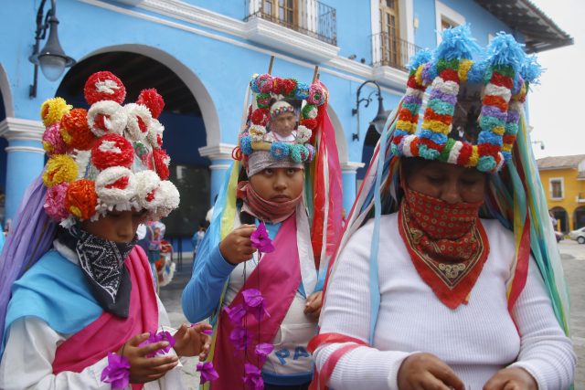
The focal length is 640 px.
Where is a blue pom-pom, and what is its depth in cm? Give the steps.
Pixel: (457, 44)
Edges: (435, 52), (473, 38)
Size in the image = √((473 - 435)² + (52 - 38)²) = 40 px
Real size ≈ 8.0 cm
Distance from the camera = focal length · real size / size in the image = 640 · 8.0 / 40 = 128.0 cm
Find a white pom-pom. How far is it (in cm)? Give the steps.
Pixel: (116, 187)
Edges: (109, 168), (123, 210)
Size in the image = √((123 - 109)² + (210 - 168)²) = 44 px
Real size ≈ 9.0 cm
Distance from the camera = focal length · real size / size in the image = 640 · 9.0 / 44 = 130.9 cm
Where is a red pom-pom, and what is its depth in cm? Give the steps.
Pixel: (112, 152)
Edges: (91, 154), (133, 150)
Size in the image = √((133 - 91)² + (154 - 150)²) = 42 px
Real size ≈ 8.7 cm
Distance from the camera = focal length · real size / size in the image = 640 · 8.7 / 42 = 132.6 cm
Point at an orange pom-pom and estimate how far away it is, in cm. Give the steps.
Pixel: (77, 130)
Edges: (70, 110), (84, 150)
Size in the image = √((84 - 70)² + (150 - 110)²) = 42 px
Real size ≈ 8.6 cm
Distance from the camera = focal length · real size / size in the image = 640 · 8.6 / 42 = 131.0 cm
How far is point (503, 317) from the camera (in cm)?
121.8
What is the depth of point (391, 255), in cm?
125.8
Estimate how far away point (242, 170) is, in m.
1.752
